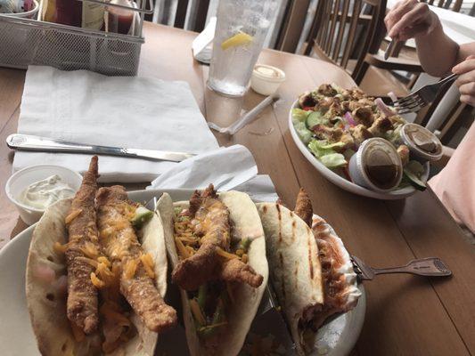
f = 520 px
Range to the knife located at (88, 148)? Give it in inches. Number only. 23.3
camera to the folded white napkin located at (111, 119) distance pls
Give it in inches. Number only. 26.2
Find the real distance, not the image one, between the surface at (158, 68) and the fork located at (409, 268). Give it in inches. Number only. 19.0
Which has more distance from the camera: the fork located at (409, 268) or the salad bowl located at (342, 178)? salad bowl
